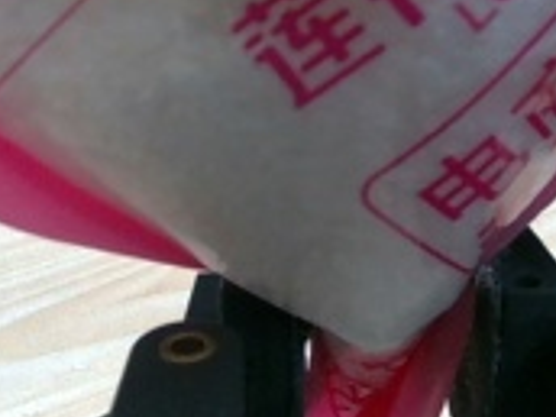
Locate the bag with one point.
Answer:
(273,40)

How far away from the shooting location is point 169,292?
0.21m

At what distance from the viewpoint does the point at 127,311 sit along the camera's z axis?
0.653ft

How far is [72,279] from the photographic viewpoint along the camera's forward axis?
206 mm

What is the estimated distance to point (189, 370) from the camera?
0.224 ft

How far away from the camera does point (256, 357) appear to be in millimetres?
75

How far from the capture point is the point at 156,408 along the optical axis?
63 millimetres
